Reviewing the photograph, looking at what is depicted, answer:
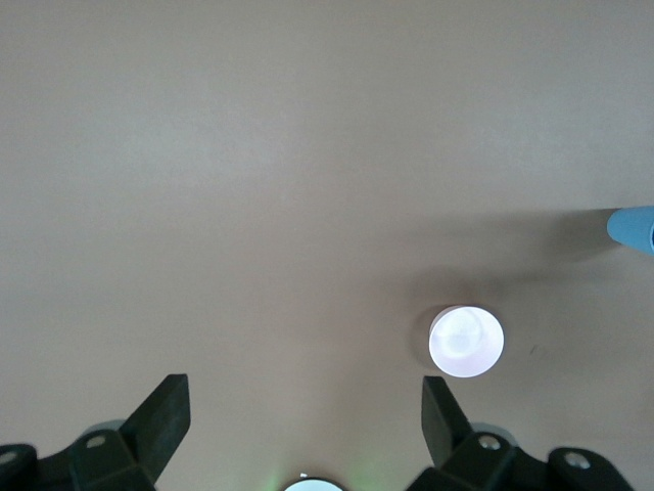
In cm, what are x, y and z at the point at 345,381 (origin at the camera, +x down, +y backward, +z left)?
(22.9, -69.1, -2.7)

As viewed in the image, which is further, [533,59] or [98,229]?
[98,229]

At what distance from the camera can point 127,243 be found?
0.652 metres

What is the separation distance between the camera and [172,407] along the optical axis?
0.136m

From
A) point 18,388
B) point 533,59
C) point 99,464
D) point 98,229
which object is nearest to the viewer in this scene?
point 99,464

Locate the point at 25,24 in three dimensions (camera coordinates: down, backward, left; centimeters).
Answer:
(-33.9, -59.3, 45.9)

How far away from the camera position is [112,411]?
2.320ft

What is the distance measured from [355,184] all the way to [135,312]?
43.0cm

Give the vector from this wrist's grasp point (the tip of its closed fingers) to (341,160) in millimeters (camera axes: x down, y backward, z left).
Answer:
(-203, -460, -29)

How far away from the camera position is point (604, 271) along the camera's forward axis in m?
0.650

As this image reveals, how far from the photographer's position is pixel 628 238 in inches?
22.91

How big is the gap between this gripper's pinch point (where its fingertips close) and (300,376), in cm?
55.1

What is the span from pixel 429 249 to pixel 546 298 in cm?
21.6

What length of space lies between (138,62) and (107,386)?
547 mm

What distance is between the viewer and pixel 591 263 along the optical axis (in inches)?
25.52

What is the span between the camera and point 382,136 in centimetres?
61.7

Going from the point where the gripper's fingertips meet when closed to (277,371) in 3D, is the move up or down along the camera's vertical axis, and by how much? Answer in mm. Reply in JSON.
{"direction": "down", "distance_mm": 150}

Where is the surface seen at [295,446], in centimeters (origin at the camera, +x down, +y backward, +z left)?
(35.6, -71.4, 6.2)

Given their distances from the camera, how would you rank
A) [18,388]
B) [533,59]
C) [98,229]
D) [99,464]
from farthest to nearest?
1. [18,388]
2. [98,229]
3. [533,59]
4. [99,464]

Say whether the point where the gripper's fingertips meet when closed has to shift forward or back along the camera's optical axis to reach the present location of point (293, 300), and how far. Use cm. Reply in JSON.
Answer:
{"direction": "forward", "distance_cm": 50.2}

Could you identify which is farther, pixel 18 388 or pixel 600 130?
pixel 18 388

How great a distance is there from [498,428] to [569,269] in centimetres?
30.6

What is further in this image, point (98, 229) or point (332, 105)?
point (98, 229)

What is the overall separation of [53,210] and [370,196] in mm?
518

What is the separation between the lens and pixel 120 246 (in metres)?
0.653

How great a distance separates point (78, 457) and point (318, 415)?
65.2 centimetres

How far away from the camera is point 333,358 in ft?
2.243
